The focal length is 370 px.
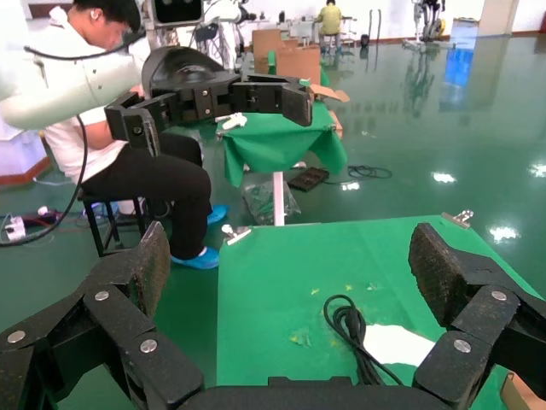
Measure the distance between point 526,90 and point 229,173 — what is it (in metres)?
3.88

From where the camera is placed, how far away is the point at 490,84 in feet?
14.54

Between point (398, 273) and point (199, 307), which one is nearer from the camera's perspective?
point (398, 273)

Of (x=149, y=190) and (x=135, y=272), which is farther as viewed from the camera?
(x=149, y=190)

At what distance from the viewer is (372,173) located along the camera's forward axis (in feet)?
8.72

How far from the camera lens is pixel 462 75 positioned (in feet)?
15.71

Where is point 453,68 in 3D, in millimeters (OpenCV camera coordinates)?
(2429, -1835, 5068)

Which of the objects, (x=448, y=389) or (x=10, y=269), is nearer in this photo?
(x=448, y=389)

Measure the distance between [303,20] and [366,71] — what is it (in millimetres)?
1110

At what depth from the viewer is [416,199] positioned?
233.9 cm

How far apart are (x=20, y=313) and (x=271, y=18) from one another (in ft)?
14.71

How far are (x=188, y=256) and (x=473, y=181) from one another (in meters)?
1.91

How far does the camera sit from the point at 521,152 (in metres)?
2.83

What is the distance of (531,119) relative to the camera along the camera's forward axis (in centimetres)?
342.5

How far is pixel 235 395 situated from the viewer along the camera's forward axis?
0.219ft

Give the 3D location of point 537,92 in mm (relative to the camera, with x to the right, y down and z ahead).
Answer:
(2838, -1203, 4041)

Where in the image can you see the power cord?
(351, 330)

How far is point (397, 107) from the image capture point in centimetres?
388.3
